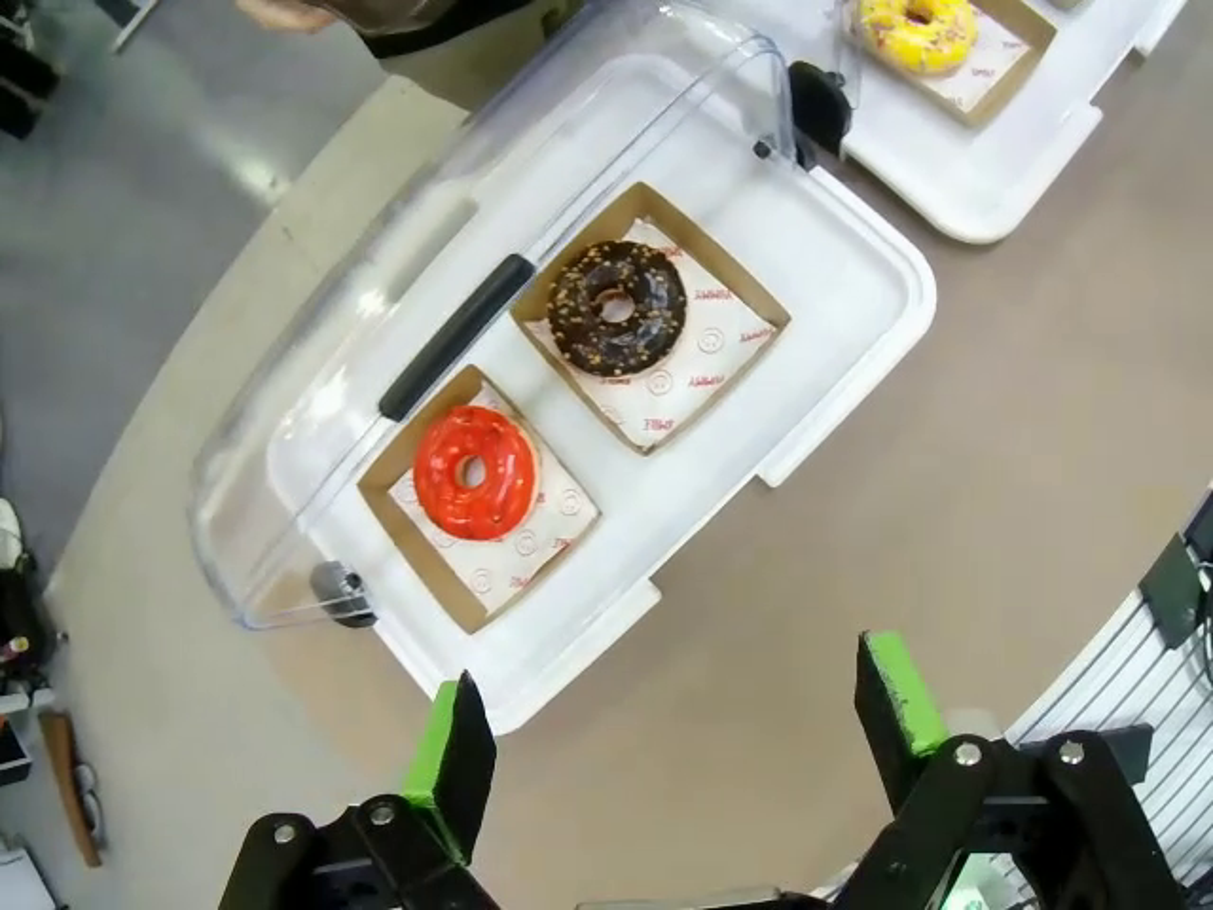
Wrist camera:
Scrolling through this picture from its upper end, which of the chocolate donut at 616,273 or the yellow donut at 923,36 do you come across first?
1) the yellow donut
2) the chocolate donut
1
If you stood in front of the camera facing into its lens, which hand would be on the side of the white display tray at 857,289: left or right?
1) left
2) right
1
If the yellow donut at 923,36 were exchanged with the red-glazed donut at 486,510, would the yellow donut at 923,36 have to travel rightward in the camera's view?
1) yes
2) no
2
